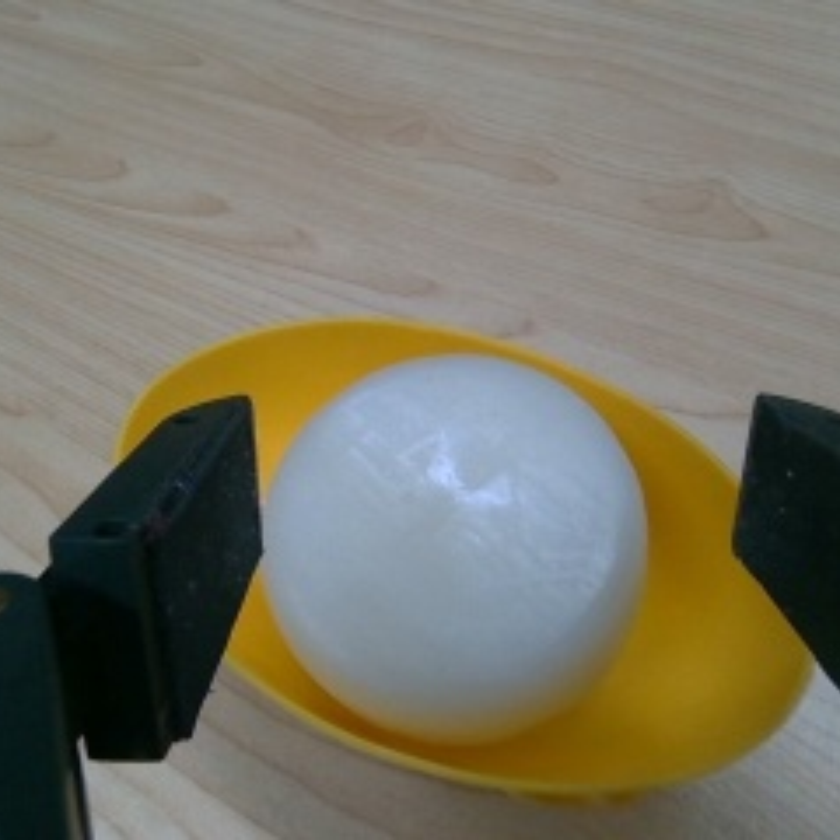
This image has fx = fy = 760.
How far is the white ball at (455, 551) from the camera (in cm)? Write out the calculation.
Actual span: about 6.4 cm
Edge pixels: (455, 358), (455, 736)
Span in pixels = 736 - 358 = 378 px
Distance from the camera = focal length * actual span / span in pixels = 760 * 6.4 / 378 = 12.9 cm
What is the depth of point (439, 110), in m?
0.28
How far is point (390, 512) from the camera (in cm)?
12.1
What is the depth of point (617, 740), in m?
0.13
